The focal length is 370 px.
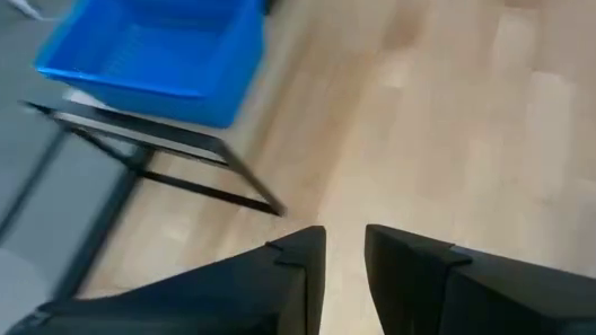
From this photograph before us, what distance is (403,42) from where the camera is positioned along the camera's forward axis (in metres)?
0.515

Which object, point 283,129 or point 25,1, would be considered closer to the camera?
point 283,129

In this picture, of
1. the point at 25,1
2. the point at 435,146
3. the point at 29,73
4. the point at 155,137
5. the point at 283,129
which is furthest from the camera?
the point at 25,1

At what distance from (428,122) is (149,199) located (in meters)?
0.368

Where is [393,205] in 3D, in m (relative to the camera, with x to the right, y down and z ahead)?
(0.108, 0.043, 0.407)

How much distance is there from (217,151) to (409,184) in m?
0.238

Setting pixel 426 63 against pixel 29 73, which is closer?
pixel 426 63

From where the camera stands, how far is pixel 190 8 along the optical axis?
353mm

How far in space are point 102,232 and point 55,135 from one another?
138.2 centimetres

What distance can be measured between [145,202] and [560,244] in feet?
1.577

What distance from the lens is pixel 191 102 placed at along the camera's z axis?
0.262m

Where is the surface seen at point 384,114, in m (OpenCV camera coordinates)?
(0.110, -0.067, 0.466)

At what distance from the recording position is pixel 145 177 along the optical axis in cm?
49.4

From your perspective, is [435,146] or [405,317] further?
[435,146]

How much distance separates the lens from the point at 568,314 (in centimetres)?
4.0

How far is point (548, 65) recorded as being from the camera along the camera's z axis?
1.482 feet

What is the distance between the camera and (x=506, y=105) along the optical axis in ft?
1.436

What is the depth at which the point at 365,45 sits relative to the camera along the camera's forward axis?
527mm

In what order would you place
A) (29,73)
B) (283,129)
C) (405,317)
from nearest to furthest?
1. (405,317)
2. (283,129)
3. (29,73)

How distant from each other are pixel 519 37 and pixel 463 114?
14.5 centimetres

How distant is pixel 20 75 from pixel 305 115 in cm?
194.7

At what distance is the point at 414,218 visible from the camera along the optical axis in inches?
15.60

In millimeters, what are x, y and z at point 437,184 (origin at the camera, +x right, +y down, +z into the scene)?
(158, 19, 409)
